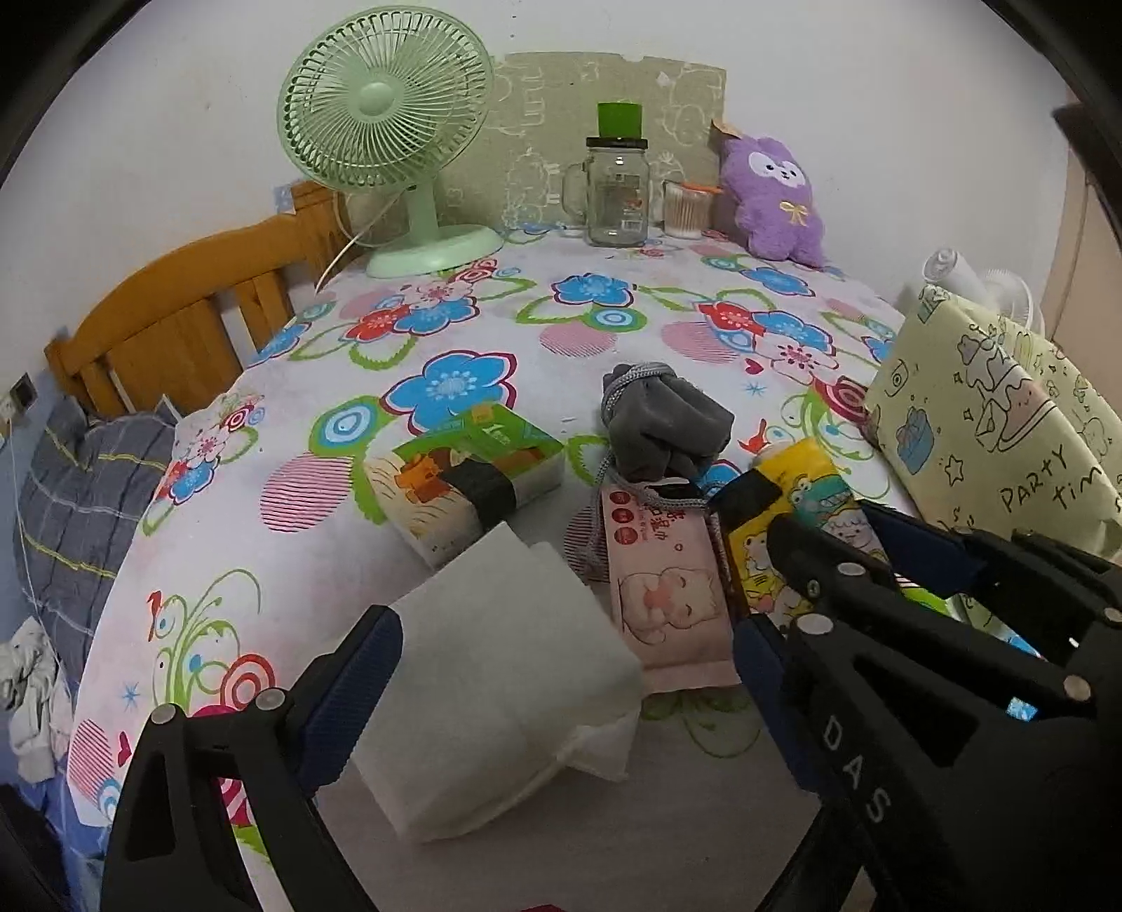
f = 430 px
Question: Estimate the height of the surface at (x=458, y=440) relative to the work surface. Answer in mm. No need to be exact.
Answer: 23

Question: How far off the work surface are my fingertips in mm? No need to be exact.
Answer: 21

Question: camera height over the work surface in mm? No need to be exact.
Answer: 140

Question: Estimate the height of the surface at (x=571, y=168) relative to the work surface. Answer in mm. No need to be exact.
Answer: 90

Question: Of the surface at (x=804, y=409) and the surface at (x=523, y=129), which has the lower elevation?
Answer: surface at (x=804, y=409)

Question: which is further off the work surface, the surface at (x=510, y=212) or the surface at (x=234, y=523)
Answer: surface at (x=510, y=212)

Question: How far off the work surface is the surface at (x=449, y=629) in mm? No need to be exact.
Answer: 28

